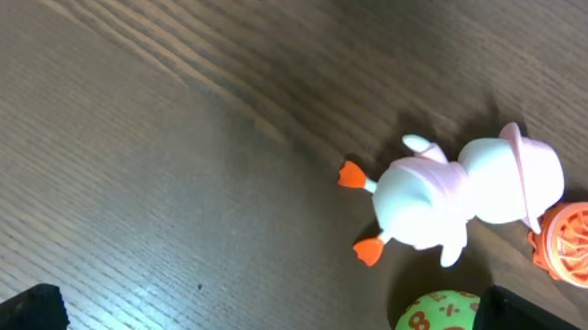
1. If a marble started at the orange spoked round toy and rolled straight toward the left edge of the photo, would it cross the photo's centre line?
yes
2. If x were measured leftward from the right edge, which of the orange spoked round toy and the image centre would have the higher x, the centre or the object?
the centre
